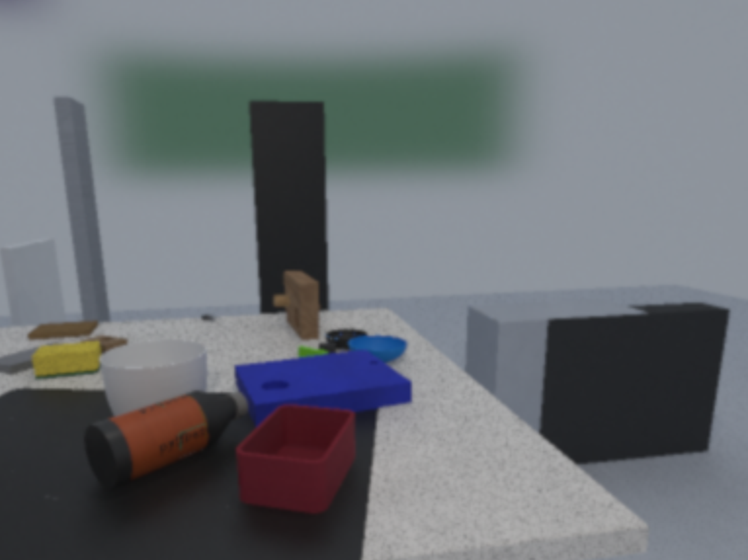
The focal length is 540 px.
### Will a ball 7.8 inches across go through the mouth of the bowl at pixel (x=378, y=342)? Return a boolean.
False

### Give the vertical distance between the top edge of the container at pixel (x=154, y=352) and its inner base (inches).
2.7

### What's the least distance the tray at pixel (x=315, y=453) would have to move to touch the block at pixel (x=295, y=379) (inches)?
2.4

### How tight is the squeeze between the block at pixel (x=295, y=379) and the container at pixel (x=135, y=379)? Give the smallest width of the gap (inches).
1.7

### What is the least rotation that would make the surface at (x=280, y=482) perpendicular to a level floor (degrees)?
0

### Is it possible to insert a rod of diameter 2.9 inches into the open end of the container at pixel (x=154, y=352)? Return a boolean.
True

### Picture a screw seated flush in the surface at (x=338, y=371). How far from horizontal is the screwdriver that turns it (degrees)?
90

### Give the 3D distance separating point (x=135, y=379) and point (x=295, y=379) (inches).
7.8

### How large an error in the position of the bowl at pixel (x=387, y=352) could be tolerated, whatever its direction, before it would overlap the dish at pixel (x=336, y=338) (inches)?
0.5

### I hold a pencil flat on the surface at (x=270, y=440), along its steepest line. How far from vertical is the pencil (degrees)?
1

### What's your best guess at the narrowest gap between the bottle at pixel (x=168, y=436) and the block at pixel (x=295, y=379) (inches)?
0.6

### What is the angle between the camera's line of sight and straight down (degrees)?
81

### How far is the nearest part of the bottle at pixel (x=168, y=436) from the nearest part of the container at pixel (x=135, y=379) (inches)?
1.6

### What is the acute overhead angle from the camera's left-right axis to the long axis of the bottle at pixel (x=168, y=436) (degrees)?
53

